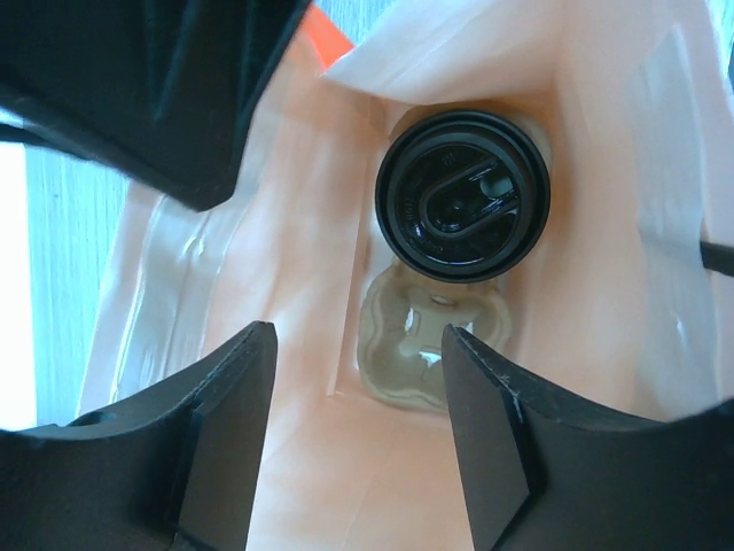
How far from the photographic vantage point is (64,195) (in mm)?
518

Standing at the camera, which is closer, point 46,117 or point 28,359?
point 46,117

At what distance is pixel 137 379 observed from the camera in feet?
0.400

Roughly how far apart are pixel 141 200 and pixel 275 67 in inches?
1.96

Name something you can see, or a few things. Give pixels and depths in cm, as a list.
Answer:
- moulded cup tray [430, 344]: 32.5 cm
- takeout coffee [462, 193]: 23.5 cm

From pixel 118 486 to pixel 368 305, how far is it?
264 mm

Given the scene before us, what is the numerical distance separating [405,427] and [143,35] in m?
0.290

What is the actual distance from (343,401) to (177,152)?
26.4 cm

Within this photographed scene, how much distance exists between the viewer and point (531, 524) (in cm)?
7.4

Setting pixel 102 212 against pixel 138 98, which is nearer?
pixel 138 98

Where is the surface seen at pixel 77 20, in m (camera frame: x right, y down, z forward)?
(-0.039, -0.035, 0.060)

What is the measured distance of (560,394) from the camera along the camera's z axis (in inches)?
3.45

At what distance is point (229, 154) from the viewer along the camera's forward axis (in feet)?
0.352

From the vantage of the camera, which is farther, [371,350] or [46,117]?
[371,350]

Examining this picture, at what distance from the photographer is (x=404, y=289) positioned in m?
0.321

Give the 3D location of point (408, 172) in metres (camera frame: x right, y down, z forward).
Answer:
(0.022, -0.055, 0.238)

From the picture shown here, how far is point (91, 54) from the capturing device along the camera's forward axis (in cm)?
6.5

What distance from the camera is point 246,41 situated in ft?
0.286
